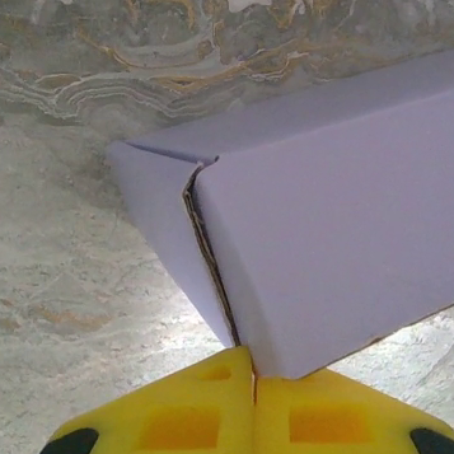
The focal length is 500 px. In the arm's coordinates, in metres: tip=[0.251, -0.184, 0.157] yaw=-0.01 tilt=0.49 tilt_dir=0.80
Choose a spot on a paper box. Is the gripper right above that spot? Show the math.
Paper box: at (321, 216)
Where the gripper would land: (141, 239)
Error right in the picture ≈ 0.013 m
Error up in the picture ≈ 0.030 m
Picture right, in the arm's axes = (cos(yaw), sin(yaw)) = (cos(-0.01), sin(-0.01)) = (1.000, -0.010)
Picture up, in the arm's axes = (-sin(yaw), cos(yaw)) = (0.010, 1.000)
Move = error right × picture right + error up × picture up = 0.013 × (1.000, -0.010) + 0.030 × (0.010, 1.000) = (0.013, 0.030) m
New position = tip + move = (0.251, -0.184) + (0.013, 0.030) = (0.264, -0.154) m
Distance to move = √(0.013² + 0.030²) = 0.033 m
Lined up (within 0.02 m)? 0.033 ≥ 0.02, so no
